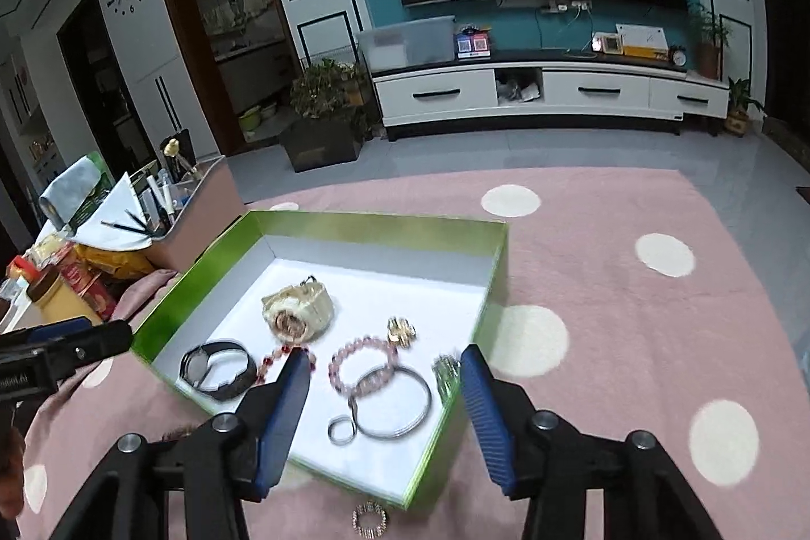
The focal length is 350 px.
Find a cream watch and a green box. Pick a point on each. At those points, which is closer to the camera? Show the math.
Cream watch: pixel (297, 314), depth ~ 27.9 cm
Green box: pixel (204, 260), depth ~ 31.9 cm
Compare the depths: 27.9 < 31.9
Closer to the camera: cream watch
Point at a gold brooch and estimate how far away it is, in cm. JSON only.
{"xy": [401, 331], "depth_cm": 27.2}
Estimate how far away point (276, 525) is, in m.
0.178
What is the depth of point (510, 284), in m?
0.300
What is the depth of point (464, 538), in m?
0.155
